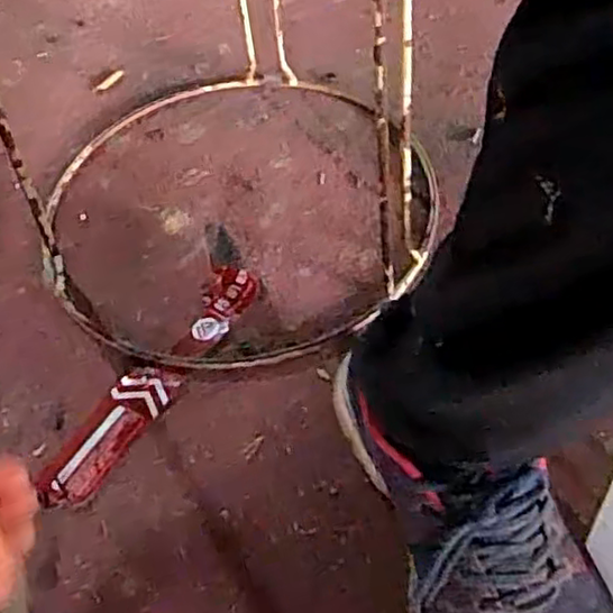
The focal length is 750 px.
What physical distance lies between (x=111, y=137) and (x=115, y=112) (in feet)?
0.163

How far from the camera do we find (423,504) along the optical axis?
422mm

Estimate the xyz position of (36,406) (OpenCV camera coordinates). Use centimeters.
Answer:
(-20.2, 7.3, 57.6)

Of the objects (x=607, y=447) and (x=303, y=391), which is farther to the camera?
(x=303, y=391)

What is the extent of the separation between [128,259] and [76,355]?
0.103 metres

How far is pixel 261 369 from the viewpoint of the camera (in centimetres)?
58.4

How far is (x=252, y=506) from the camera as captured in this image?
52.6 cm

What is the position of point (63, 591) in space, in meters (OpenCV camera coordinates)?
(-0.154, 0.178, 0.500)

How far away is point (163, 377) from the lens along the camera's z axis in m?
0.583

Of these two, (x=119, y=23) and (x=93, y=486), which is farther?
(x=119, y=23)

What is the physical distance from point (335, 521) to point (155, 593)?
0.398 ft

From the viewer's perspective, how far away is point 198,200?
69.7 centimetres

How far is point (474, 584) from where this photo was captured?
1.348 feet

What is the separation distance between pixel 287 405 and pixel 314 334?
67 millimetres

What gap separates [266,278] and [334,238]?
7.4cm

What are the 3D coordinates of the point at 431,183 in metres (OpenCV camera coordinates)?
(0.115, -0.113, 0.675)

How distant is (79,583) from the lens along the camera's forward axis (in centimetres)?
50.2

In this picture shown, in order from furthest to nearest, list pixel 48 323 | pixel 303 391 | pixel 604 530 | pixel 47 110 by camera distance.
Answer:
pixel 47 110
pixel 48 323
pixel 303 391
pixel 604 530

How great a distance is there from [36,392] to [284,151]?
0.320 m

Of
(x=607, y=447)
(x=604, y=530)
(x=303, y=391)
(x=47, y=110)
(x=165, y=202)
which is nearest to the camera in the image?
(x=604, y=530)

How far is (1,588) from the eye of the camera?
1.360ft

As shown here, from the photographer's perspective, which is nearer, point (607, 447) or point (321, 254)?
point (607, 447)

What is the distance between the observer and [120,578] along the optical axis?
1.638ft
